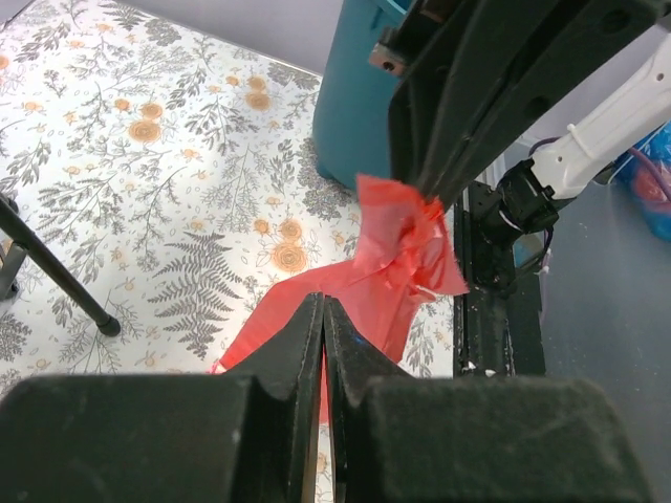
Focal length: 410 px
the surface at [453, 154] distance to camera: 6.3 in
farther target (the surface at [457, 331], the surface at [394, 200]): the surface at [457, 331]
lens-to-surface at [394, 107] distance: 7.8 in
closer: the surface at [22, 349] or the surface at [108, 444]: the surface at [108, 444]
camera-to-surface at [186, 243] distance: 19.4 in
